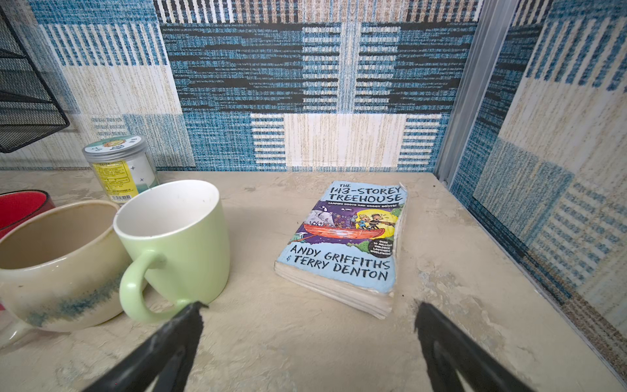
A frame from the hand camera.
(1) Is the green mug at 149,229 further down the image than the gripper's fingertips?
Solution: No.
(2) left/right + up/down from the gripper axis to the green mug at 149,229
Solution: The gripper should go 15.6 cm left and 3.9 cm down.
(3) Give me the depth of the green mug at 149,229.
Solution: The green mug sits about 21.6 cm away.
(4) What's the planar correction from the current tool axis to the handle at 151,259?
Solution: The in-plane displacement from the gripper axis to the handle at 151,259 amounts to 11.8 cm left and 2.9 cm down.
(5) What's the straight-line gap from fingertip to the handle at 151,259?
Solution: Around 13.8 cm, I'd say.
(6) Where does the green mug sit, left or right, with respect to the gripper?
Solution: From what I can see, left.
